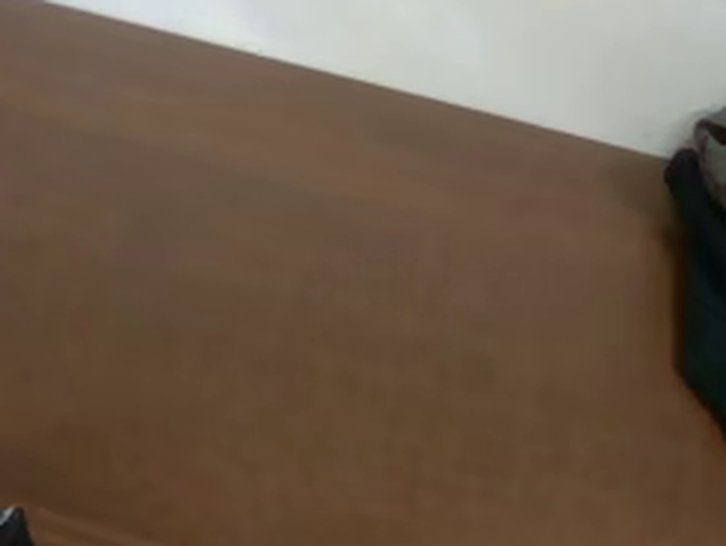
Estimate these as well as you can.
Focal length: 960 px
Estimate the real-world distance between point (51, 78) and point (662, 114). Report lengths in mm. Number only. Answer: 367
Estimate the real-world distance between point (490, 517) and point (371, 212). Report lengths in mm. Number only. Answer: 201
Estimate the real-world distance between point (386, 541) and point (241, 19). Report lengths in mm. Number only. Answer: 409
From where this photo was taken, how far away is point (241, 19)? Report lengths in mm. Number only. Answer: 631
